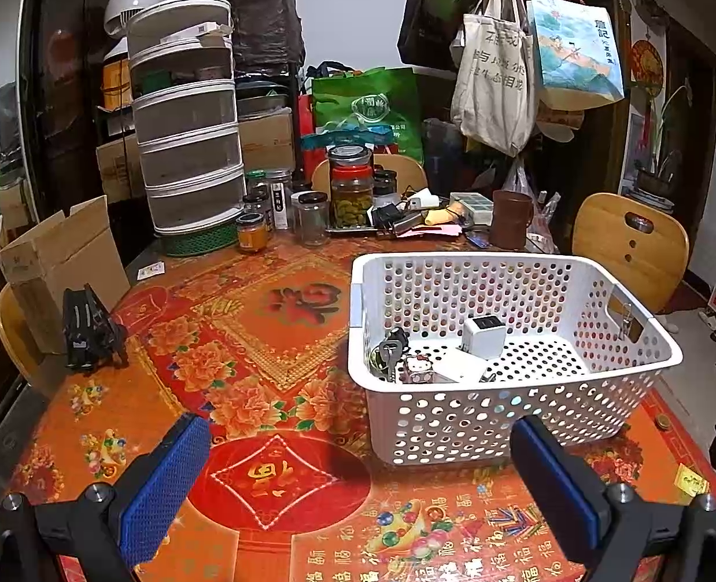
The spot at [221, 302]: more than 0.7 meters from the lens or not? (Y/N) N
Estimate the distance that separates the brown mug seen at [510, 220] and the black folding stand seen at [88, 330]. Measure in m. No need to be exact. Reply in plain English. It comes to 0.80 meters.
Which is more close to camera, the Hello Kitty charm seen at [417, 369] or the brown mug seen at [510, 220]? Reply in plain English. The Hello Kitty charm is closest.
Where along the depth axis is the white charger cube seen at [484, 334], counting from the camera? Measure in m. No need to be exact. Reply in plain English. I'd estimate 0.38 meters.
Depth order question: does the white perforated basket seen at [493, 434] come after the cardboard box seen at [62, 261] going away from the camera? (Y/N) N
